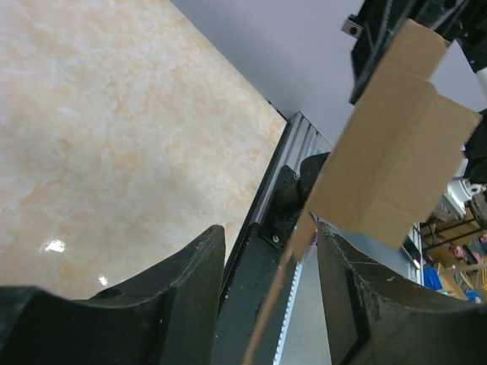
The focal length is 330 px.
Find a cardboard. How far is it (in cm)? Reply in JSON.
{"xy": [392, 163], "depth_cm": 15.5}
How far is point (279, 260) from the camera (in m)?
0.591
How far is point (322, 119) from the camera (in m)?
0.872
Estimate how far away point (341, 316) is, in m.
0.095
